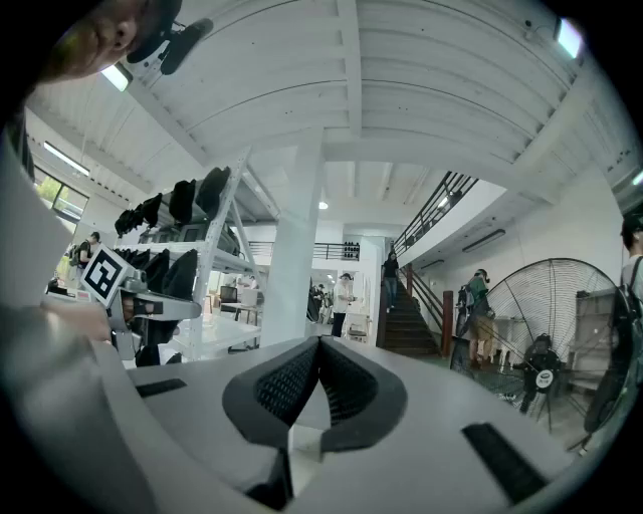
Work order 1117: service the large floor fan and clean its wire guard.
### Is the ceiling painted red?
No, the ceiling is white.

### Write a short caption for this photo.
A gripper's-eye view of a bright white workshop with people, shelving and a mezzanine.

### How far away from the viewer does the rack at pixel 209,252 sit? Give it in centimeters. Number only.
51.0

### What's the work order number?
The work order number is 1117.

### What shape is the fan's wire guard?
Round

